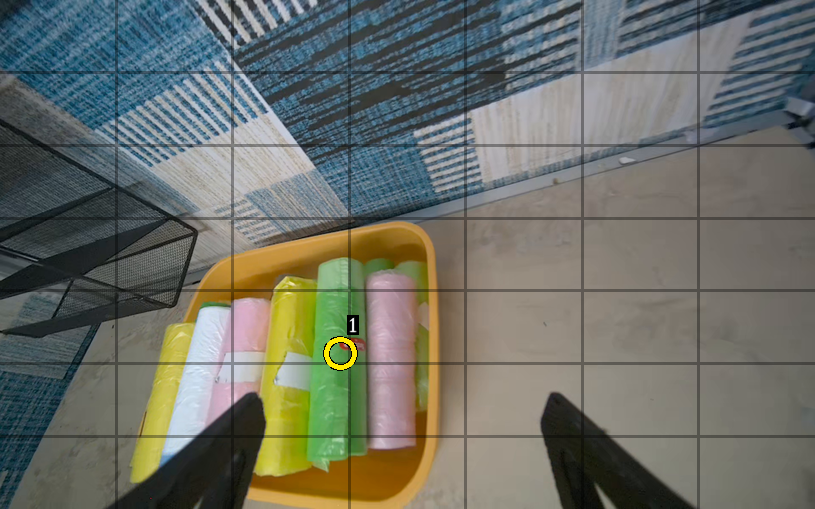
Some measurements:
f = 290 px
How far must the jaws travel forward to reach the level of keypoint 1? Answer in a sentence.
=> Keypoint 1 is 0.108 m ahead.
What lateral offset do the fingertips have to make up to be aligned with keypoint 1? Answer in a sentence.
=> I'd say 0.051 m to the left.
